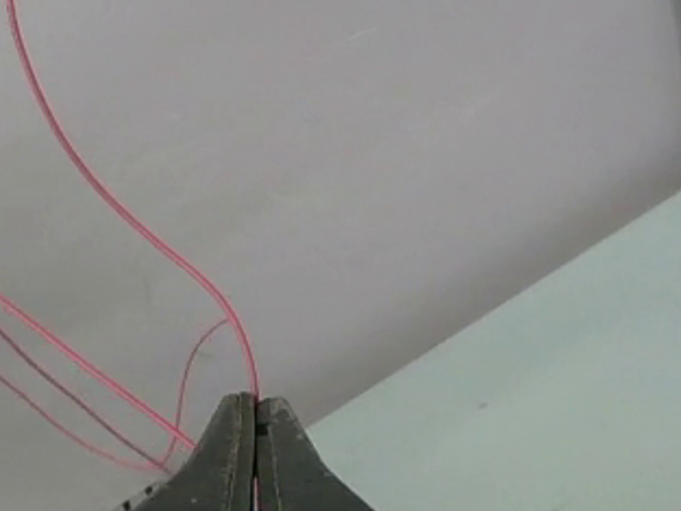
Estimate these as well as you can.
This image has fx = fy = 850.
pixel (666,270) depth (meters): 0.881
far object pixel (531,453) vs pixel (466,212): pixel (466,212)
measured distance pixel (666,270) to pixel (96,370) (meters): 0.573
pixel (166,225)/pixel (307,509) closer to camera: pixel (307,509)
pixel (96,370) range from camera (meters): 0.795
